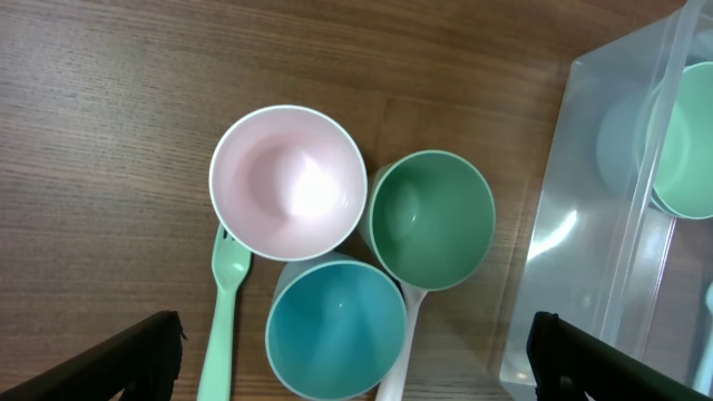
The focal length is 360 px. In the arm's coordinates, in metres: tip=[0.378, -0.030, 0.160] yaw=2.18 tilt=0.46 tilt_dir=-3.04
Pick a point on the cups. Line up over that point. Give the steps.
Cups: pixel (430, 217)
Spot straight below the gripper: (313, 257)
Gap right in the picture ≈ 0.093 m
Gap up in the picture ≈ 0.012 m
Picture right, in the arm's axes = (cos(yaw), sin(yaw)) = (cos(2.18), sin(2.18)) = (-0.572, 0.820)
Picture up, in the arm's axes = (-sin(yaw), cos(yaw)) = (-0.820, -0.572)
Move = gap right × picture right + gap up × picture up = 0.093 × (-0.572, 0.820) + 0.012 × (-0.820, -0.572) = (-0.063, 0.069) m
New position = tip + move = (0.378, -0.030) + (-0.063, 0.069) = (0.315, 0.039) m
Length of the move = √((-0.063)² + 0.069²) = 0.093 m
Lined up to begin with (within 0.02 m)? 0.093 ≥ 0.02, so no
